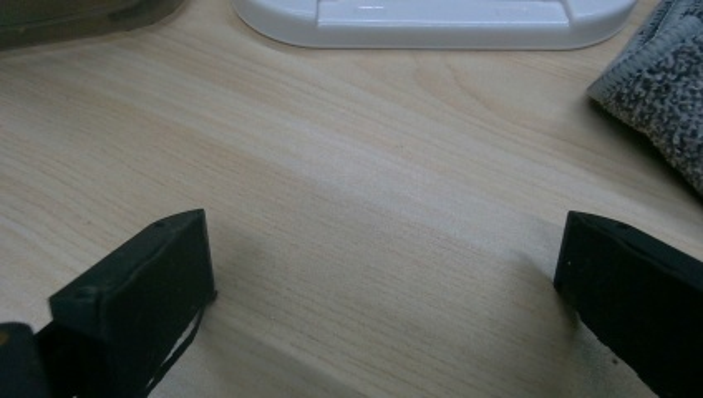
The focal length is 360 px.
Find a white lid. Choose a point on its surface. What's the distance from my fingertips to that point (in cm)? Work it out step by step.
Where the fingertips would meet: at (379, 226), depth ~ 11.2 cm
White lid: at (372, 24), depth ~ 13.2 cm
Ahead = object depth - fingertip depth = 13.2 - 11.2 = 2.0 cm
Right of the fingertips ~ -0.1 cm
Down from the fingertips ~ -7.3 cm
Total distance = sqrt(ahead**2 + right**2 + down**2) = sqrt(2.0**2 + (-0.1)**2 + (-7.3)**2) = 7.6 cm
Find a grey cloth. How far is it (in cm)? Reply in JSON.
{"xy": [647, 87], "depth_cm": 9.8}
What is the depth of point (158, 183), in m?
0.113
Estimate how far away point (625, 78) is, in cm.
10.2
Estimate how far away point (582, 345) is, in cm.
9.0
